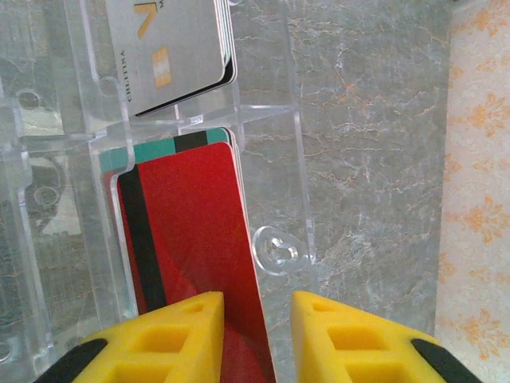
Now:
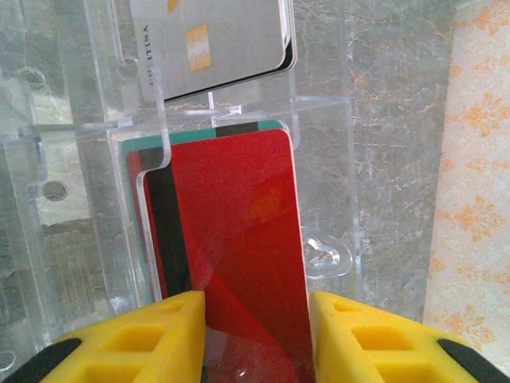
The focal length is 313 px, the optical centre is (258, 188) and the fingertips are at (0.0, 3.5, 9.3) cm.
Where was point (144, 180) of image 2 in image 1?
[117, 186]
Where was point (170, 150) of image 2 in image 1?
[133, 158]
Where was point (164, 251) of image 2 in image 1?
[138, 254]
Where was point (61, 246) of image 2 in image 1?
[51, 249]
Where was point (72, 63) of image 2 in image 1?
[63, 84]
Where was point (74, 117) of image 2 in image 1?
[62, 130]
